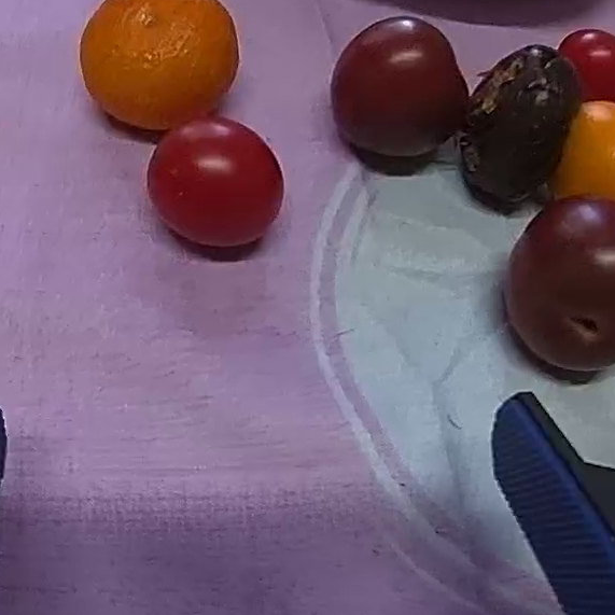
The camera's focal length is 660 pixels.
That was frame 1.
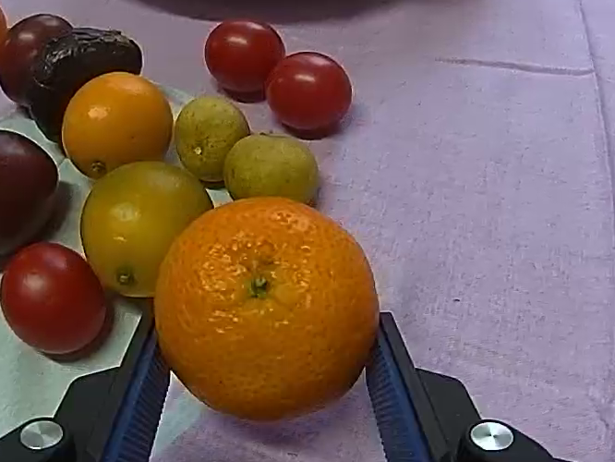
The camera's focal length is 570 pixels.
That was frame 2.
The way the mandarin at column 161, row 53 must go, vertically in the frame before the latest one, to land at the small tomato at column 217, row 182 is down.
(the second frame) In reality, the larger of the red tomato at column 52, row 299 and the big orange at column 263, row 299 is the big orange.
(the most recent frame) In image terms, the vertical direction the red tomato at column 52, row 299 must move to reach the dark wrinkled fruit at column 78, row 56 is up.
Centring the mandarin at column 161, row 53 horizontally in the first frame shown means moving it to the right.
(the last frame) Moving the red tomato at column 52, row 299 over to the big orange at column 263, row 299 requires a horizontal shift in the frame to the right.
